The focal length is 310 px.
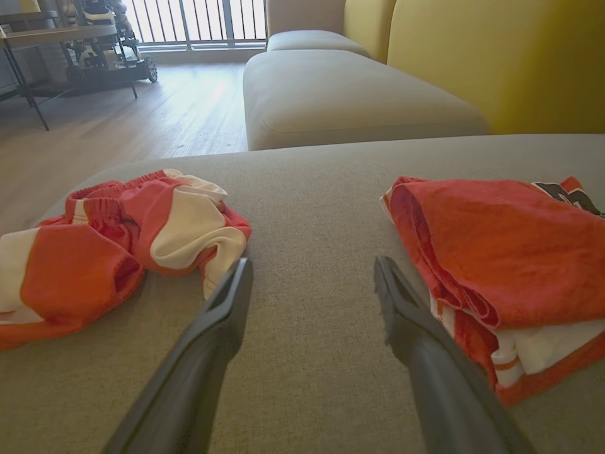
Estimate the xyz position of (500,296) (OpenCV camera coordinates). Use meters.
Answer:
(0.115, 0.040, 0.172)

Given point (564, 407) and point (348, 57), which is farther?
point (348, 57)

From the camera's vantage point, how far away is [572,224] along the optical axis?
0.681 feet

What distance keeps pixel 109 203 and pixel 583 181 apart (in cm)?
49.2

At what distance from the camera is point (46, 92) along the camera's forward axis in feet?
7.55

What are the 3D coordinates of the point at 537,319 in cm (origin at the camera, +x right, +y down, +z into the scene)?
(13.1, 5.2, 16.3)

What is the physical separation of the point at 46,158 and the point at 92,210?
1598mm

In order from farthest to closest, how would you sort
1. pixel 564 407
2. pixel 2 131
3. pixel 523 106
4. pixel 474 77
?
pixel 2 131 > pixel 474 77 > pixel 523 106 > pixel 564 407

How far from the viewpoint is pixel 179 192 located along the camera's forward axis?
228 millimetres

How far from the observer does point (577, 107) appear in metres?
0.65

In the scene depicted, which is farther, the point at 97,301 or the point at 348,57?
the point at 348,57

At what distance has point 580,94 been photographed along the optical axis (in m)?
0.64

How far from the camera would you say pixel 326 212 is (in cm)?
30.3

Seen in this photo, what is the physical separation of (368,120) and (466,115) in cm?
26.1

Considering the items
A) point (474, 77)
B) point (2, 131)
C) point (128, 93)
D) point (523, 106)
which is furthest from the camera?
point (128, 93)

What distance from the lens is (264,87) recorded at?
0.93 m

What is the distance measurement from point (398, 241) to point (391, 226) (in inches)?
0.87

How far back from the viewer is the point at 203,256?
21.9cm

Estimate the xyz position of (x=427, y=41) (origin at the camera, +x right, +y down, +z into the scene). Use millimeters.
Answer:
(461, -682, 1132)

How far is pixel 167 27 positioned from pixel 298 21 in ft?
5.89

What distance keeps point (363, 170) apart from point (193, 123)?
167.4 centimetres

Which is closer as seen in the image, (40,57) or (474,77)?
(474,77)

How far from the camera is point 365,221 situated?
291 millimetres
